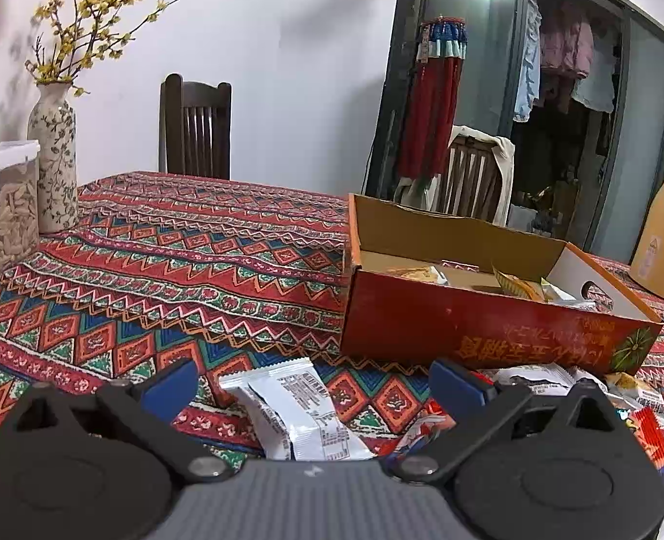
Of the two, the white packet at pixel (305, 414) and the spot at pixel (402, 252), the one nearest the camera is the white packet at pixel (305, 414).
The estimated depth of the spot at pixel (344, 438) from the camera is 17.9 centimetres.
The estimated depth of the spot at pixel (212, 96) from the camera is 99.9 centimetres.
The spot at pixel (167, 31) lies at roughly 66.5 centimetres from the camera.
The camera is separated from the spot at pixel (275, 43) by 156.3 centimetres.
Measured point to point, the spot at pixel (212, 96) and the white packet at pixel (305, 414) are 108.5 centimetres apart.
